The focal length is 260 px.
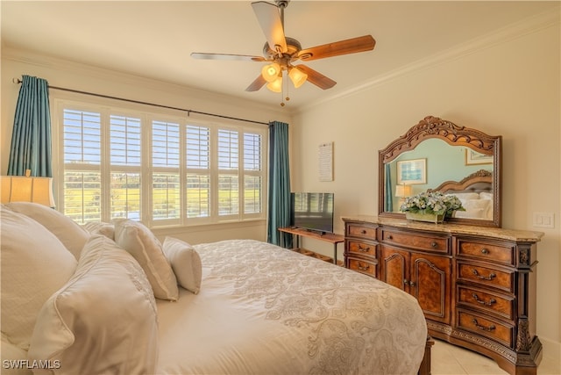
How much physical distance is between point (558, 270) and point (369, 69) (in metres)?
2.53

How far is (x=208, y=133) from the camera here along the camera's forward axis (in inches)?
150

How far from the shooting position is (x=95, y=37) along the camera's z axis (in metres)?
2.36

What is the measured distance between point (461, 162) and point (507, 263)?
1024 millimetres

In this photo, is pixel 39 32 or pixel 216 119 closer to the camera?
pixel 39 32

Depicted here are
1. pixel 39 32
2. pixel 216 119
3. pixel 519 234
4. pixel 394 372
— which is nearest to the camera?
pixel 394 372

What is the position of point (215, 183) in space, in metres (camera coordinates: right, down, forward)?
(-0.99, -0.05, 3.87)

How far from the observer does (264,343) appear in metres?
0.97

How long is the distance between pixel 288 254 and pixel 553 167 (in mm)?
2240

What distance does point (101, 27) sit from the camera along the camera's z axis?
7.27ft

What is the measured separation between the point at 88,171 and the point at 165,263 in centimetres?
236

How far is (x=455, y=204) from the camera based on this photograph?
8.19 feet

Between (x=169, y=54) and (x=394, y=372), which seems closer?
(x=394, y=372)

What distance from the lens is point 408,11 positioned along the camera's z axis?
6.59ft

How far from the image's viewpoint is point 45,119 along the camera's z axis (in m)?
2.65

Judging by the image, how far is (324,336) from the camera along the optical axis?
41.5 inches

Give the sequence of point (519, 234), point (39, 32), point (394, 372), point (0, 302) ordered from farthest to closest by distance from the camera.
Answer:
point (39, 32) → point (519, 234) → point (394, 372) → point (0, 302)

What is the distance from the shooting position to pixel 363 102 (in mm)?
3467

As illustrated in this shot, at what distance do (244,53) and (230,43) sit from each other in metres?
0.20

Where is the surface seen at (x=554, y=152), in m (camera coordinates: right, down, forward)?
(2.19, -0.28, 2.05)

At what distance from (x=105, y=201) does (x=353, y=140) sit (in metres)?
3.28

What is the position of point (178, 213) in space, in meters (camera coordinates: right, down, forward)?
(-1.42, 0.37, 3.57)

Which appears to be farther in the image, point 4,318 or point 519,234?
point 519,234
